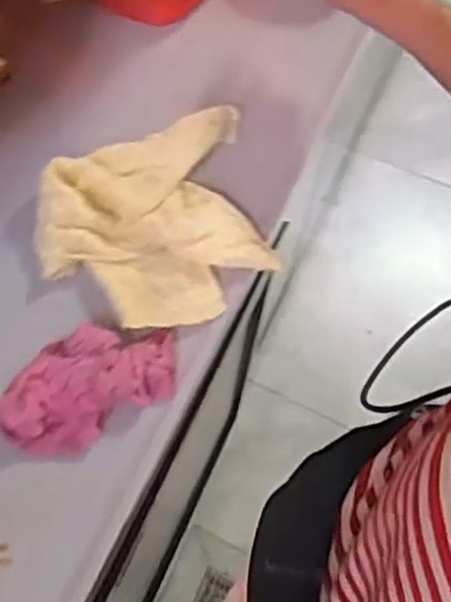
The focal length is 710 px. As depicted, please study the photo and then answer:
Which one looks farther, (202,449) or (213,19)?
(202,449)

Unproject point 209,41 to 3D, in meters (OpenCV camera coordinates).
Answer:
(-0.016, -0.262, 0.695)

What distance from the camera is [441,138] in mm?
1591

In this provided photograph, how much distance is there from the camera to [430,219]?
155.5 cm

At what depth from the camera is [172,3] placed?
2.192 ft

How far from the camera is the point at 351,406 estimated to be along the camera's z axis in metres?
1.387

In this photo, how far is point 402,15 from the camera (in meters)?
0.534

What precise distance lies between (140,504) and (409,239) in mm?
1120

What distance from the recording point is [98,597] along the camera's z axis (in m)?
0.531

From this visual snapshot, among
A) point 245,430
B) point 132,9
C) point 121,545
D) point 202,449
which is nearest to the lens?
point 121,545

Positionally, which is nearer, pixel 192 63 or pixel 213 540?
pixel 192 63

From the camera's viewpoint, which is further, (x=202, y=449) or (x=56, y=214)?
(x=202, y=449)

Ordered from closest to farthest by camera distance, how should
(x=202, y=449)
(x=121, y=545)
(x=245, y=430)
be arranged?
(x=121, y=545), (x=202, y=449), (x=245, y=430)

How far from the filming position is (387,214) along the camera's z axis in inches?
60.89

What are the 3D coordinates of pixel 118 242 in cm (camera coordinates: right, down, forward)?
(-8.9, -4.9, 58.3)

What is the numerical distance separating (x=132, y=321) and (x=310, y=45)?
343 mm

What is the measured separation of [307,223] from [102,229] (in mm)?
959

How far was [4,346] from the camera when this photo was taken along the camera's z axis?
0.565m

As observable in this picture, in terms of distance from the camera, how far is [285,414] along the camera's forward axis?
1.372 m

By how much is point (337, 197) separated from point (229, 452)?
58.2 cm

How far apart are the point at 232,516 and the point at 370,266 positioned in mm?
562

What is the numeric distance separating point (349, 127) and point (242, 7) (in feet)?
2.889

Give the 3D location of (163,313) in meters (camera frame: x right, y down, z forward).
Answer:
(-0.050, 0.009, 0.563)
